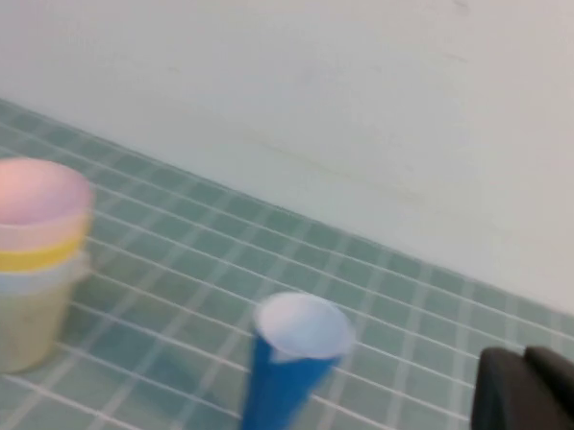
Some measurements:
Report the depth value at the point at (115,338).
About 0.412 metres

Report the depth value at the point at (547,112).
About 0.489 metres

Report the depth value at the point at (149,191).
About 0.571 metres

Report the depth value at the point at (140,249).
About 0.498 metres

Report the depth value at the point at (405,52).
About 0.500 metres

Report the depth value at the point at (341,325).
About 0.323 metres

